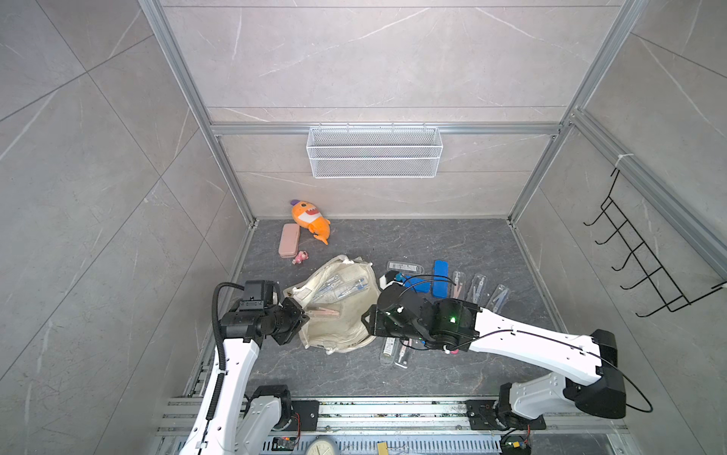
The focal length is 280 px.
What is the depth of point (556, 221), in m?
1.01
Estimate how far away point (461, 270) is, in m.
1.06
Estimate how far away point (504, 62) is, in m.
0.80
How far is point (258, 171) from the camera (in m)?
1.08
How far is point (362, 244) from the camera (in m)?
1.15
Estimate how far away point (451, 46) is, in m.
0.76
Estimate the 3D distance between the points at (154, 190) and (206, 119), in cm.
32.3
